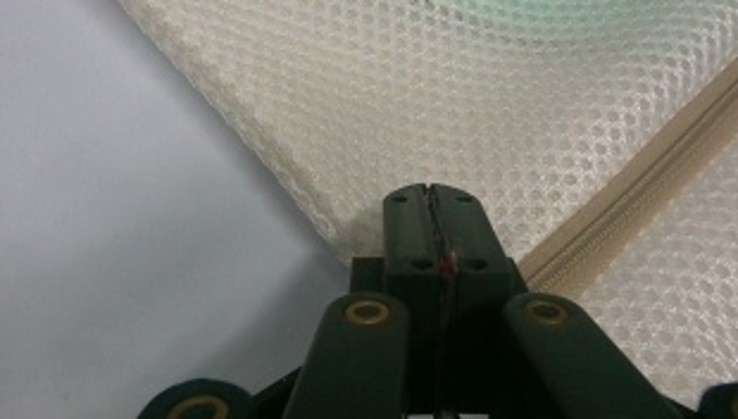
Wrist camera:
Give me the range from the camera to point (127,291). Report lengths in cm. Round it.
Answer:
Roughly 11 centimetres.
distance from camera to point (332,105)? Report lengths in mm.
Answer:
Roughly 111 millimetres from the viewpoint.
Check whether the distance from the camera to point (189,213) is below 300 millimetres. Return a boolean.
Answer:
true
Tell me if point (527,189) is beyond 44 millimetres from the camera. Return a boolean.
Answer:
true
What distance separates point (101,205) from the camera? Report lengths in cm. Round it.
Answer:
Estimated at 11 centimetres.
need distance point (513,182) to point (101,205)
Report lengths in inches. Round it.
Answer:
I get 3 inches.
